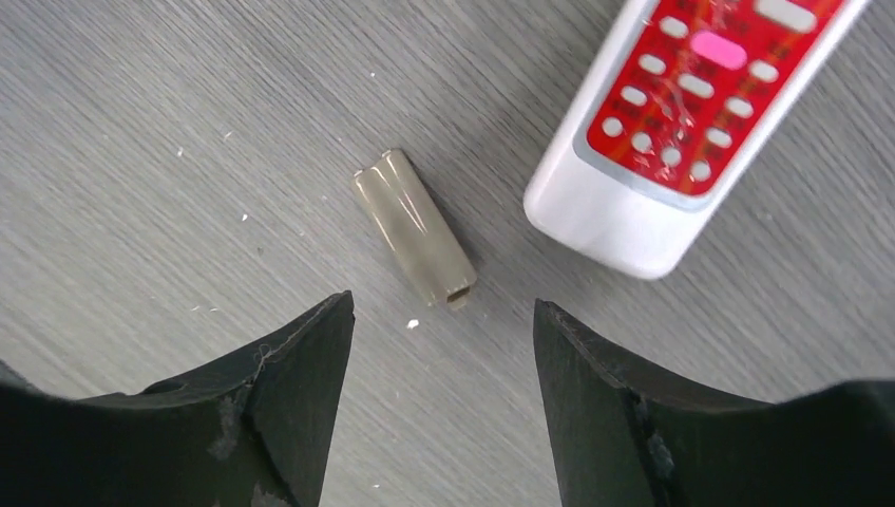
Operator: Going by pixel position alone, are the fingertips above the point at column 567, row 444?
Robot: yes
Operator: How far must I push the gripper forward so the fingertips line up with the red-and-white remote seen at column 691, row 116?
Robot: roughly 1.2in
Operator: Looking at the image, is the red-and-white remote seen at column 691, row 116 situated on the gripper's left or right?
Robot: right
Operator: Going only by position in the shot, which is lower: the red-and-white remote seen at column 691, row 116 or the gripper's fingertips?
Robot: the gripper's fingertips
